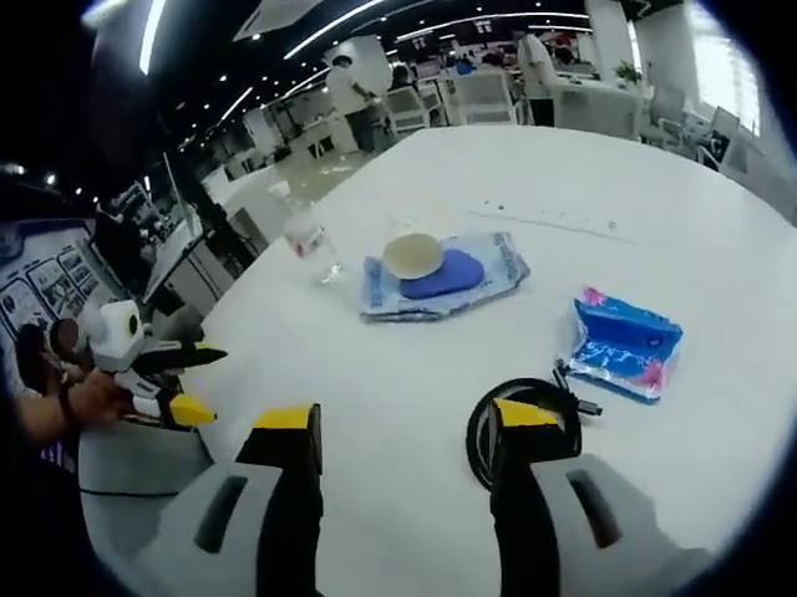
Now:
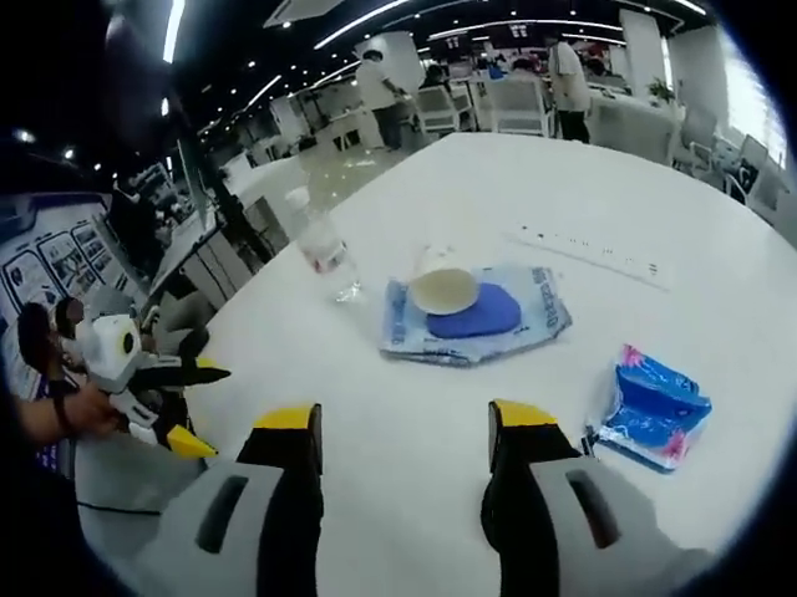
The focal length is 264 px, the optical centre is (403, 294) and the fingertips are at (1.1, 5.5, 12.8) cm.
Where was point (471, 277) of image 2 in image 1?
[435, 241]
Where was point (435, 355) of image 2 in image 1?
[409, 313]
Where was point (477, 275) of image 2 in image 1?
[443, 244]
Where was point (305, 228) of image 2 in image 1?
[288, 217]
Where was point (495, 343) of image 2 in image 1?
[461, 299]
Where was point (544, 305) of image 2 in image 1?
[504, 261]
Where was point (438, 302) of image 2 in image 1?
[410, 269]
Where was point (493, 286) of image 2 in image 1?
[458, 252]
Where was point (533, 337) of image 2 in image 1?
[496, 289]
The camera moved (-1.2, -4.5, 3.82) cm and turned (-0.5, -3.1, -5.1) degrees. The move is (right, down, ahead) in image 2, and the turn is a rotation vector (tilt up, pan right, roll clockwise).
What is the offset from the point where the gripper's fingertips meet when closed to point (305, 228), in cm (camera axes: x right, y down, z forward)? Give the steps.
Same point in image 1: (288, 217)
Lens distortion: too large to triangulate
Depth ≈ 30.6 cm
Right of the camera ≈ -12.2 cm
Down from the camera ≈ -8.3 cm
Offset = (right, down, depth) - fingertips = (-12.2, -8.3, 30.6) - (1.1, 5.5, 12.8) = (-13.3, -13.8, 17.8) cm
Between the fingers? no
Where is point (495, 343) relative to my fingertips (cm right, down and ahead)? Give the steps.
Same point in image 1: (461, 299)
Lens distortion: too large to triangulate
Depth ≈ 26.6 cm
Right of the camera ≈ 9.8 cm
Down from the camera ≈ 5.3 cm
Offset = (right, down, depth) - fingertips = (9.8, 5.3, 26.6) - (1.1, 5.5, 12.8) = (8.7, -0.2, 13.8) cm
Between the fingers? no
